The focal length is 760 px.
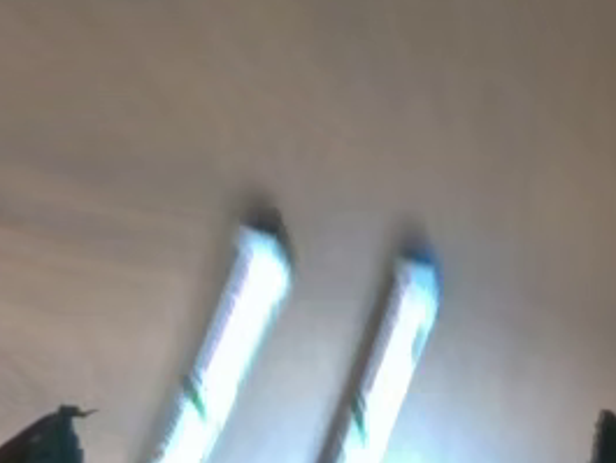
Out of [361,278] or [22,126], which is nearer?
[22,126]

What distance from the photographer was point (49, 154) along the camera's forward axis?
263 mm

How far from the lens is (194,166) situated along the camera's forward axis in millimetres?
274

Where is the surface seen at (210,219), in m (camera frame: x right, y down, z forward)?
(-0.035, -0.005, 0.278)

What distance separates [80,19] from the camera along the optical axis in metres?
0.26

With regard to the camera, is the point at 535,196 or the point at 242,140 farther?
the point at 535,196

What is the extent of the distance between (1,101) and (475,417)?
0.714ft

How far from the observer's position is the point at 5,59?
0.26 meters

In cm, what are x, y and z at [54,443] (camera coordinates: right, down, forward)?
(-2.8, 2.4, 8.8)

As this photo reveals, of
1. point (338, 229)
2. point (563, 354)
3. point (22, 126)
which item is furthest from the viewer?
point (563, 354)

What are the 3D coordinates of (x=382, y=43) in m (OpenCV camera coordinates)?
(0.029, -0.072, 0.283)

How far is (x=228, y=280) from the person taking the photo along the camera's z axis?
0.28m

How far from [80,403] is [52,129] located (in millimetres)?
98

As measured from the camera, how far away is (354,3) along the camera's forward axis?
278 millimetres

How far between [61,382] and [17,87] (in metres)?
0.10

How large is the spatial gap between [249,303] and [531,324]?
0.398 feet

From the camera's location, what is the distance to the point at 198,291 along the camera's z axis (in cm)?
28.1

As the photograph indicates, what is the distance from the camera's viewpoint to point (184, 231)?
0.28 m

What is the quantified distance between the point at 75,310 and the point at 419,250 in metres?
0.13

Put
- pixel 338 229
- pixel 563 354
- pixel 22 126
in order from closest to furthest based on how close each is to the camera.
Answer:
pixel 22 126
pixel 338 229
pixel 563 354

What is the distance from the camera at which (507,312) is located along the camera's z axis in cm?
31.0

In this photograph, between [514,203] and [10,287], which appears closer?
[10,287]

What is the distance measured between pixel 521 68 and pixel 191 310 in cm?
16.0
